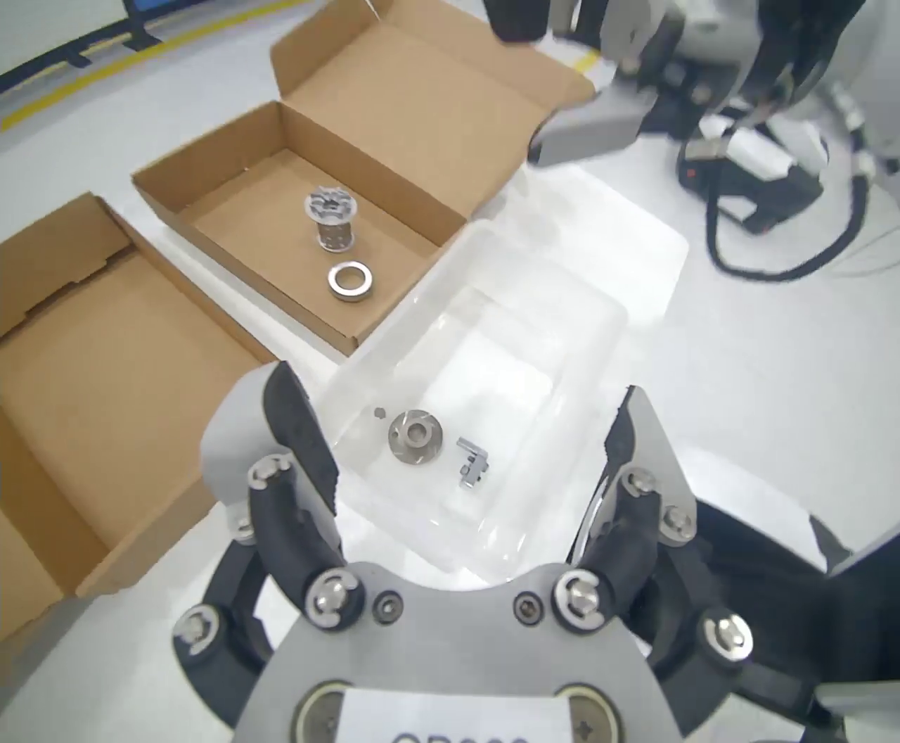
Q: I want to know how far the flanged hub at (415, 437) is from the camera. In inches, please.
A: The flanged hub at (415, 437) sits about 13.6 in away.
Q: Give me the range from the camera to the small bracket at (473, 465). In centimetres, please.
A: It's 34.8 cm away.
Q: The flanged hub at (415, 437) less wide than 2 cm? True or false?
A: False
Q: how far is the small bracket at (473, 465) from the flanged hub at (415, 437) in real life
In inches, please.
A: They're about 2.6 in apart.
